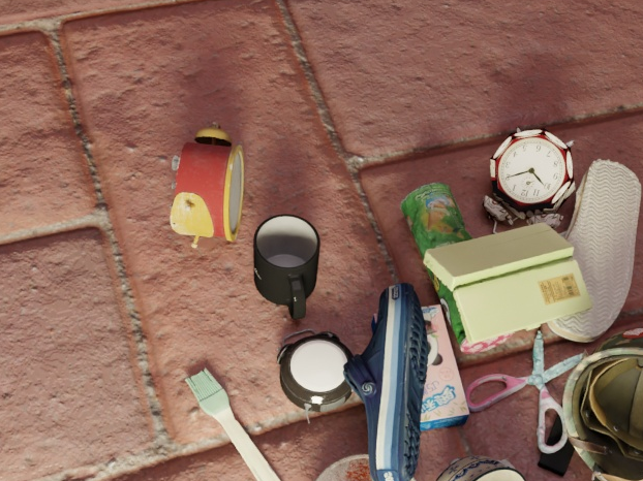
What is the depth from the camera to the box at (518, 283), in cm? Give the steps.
Edge pixels: (440, 282), (574, 249)
Real span parallel to the image plane ≈ 16.6 cm
Apparent span = √((574 - 440)² + (282 - 249)²) = 138 px
Focal length ≈ 950 px
Depth = focal length · real span / apparent span = 950 · 16.6 / 138 = 114.3 cm
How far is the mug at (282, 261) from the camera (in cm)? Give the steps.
Edge pixels: (300, 217), (292, 319)
Real span parallel to the image plane ≈ 12.4 cm
Apparent span = √((300 - 292)² + (319 - 217)²) = 102 px
Depth = focal length · real span / apparent span = 950 · 12.4 / 102 = 115.5 cm
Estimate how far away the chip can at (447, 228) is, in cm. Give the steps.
Edge pixels: (421, 185), (488, 349)
Real span parallel to the image plane ≈ 22.4 cm
Apparent span = √((488 - 421)² + (349 - 185)²) = 177 px
Depth = focal length · real span / apparent span = 950 · 22.4 / 177 = 120.2 cm
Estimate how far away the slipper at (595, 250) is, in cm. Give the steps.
Edge pixels: (613, 161), (581, 342)
Real span parallel to the image plane ≈ 24.3 cm
Apparent span = √((613 - 581)² + (342 - 161)²) = 184 px
Depth = focal length · real span / apparent span = 950 · 24.3 / 184 = 125.5 cm
